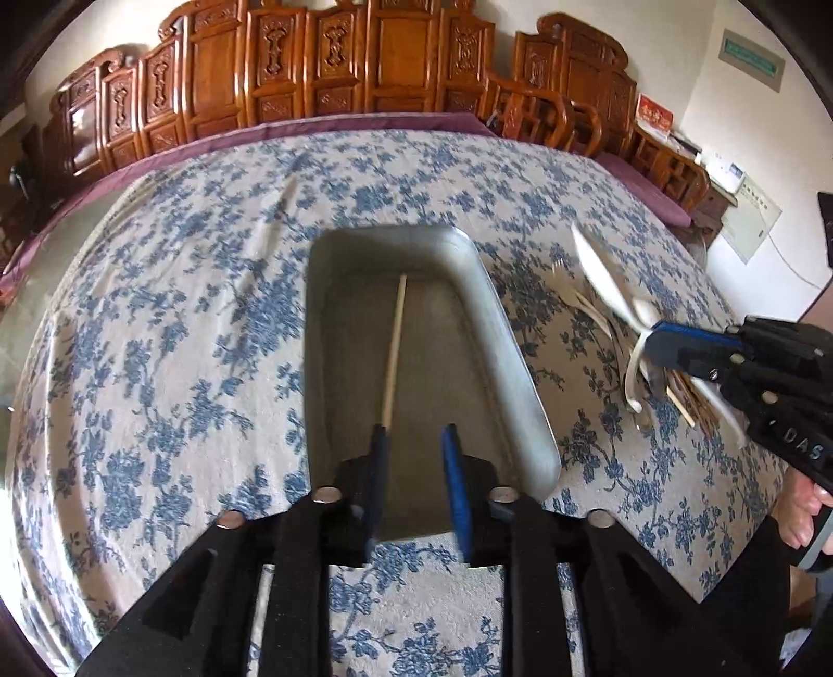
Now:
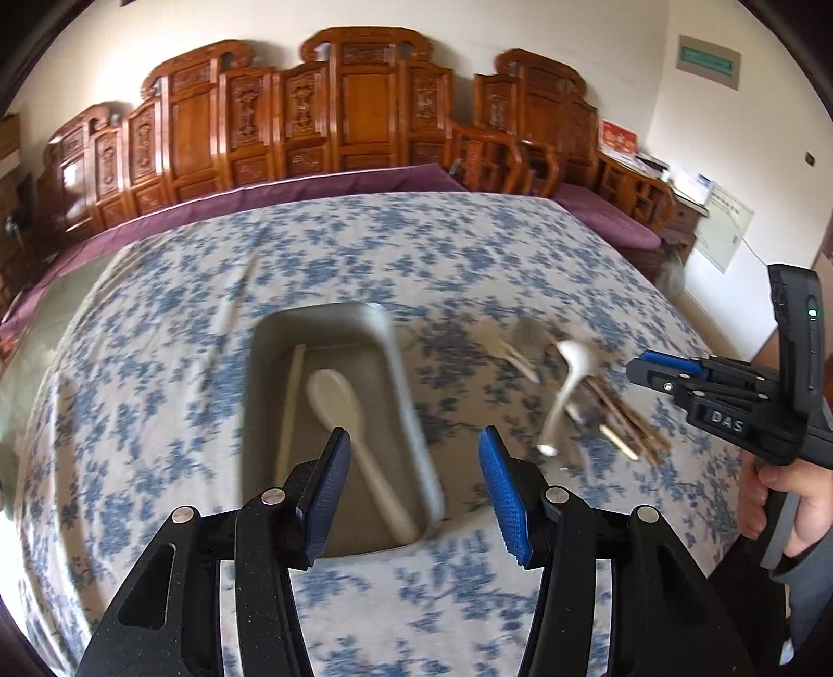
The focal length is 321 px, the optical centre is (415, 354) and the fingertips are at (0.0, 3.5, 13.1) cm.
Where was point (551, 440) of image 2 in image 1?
[632, 395]
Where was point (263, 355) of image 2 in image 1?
[316, 280]
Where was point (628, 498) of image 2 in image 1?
[688, 464]
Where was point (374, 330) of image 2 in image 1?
[453, 257]
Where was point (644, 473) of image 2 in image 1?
[699, 442]
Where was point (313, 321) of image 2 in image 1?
[379, 243]
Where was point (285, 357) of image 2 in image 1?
[339, 285]
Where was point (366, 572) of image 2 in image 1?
[450, 542]
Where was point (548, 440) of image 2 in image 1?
[627, 396]
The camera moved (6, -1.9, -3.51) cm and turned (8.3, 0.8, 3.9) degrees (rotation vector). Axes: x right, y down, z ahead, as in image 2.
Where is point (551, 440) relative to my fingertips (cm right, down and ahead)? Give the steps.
In image 1: (632, 395)
Lens distortion: too large to triangulate
Depth by eye: about 25.4 cm
Right of the camera: about 11.7 cm
Down from the camera: about 7.5 cm
From the fingertips = (right, down, depth) - fingertips = (11.7, 7.5, 25.4) - (0.0, 3.5, 13.1) = (11.7, 4.0, 12.3) cm
If I closed now, would that point be between the fingertips? no
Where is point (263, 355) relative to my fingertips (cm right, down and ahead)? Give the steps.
In image 1: (316, 280)
Lens distortion: too large to triangulate
Depth by eye: about 26.4 cm
Right of the camera: about -13.7 cm
Down from the camera: about 0.1 cm
From the fingertips = (right, down, depth) - fingertips = (-13.7, 0.1, 26.4) - (0.0, 3.5, 13.1) = (-13.7, -3.4, 13.3) cm
If I closed now, would that point be between the fingertips? no
